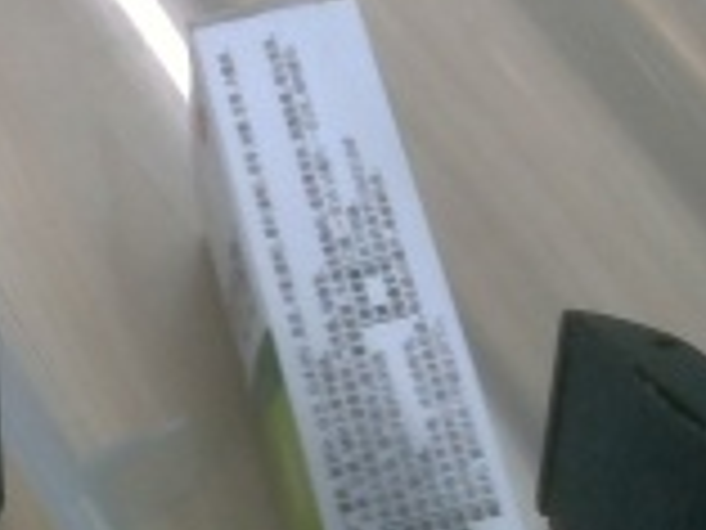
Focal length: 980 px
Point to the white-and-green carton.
(357, 446)
